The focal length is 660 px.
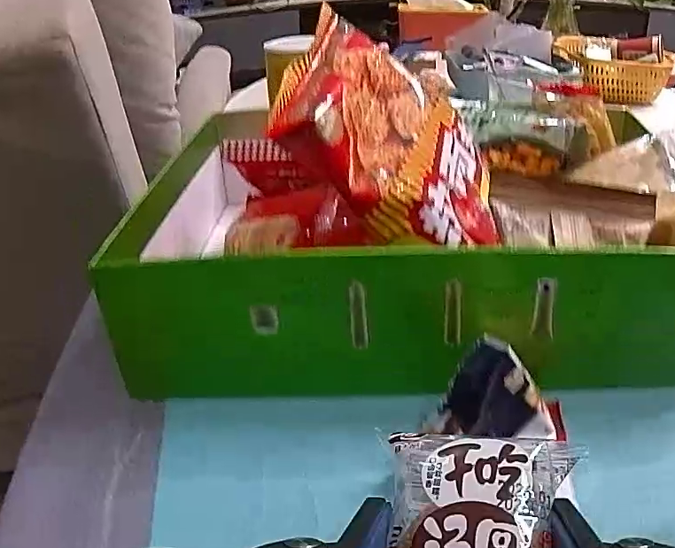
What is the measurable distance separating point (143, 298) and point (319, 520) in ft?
0.356

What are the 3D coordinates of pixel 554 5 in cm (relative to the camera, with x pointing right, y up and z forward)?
(38.1, 51.5, 113.1)

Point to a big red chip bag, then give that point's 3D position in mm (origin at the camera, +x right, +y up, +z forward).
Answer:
(386,130), at (18, 57, 261)

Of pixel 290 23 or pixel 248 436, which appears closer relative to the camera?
pixel 248 436

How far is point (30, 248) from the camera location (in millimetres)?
521

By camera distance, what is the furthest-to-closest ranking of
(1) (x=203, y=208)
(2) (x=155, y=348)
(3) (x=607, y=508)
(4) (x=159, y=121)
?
(4) (x=159, y=121), (1) (x=203, y=208), (2) (x=155, y=348), (3) (x=607, y=508)

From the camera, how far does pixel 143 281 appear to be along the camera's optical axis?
25.0 centimetres

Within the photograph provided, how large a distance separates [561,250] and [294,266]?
9.6cm

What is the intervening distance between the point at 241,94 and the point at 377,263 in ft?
2.900

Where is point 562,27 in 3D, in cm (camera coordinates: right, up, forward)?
(40.0, 47.5, 113.7)

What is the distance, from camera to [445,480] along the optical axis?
132 millimetres

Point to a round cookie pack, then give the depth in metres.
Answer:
(476, 547), 0.120 metres

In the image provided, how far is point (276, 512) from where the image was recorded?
0.725 feet

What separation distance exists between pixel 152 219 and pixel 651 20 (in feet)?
8.139

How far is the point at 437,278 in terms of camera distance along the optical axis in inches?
9.43

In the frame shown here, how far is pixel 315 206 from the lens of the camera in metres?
0.324

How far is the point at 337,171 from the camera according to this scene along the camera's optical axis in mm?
243

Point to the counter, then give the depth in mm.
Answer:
(248, 475), 237 mm

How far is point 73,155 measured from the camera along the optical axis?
0.454m

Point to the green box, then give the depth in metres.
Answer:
(427, 324), 0.250 metres

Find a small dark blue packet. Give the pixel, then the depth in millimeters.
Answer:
(493,386), 208 millimeters

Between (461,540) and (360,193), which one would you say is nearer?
(461,540)
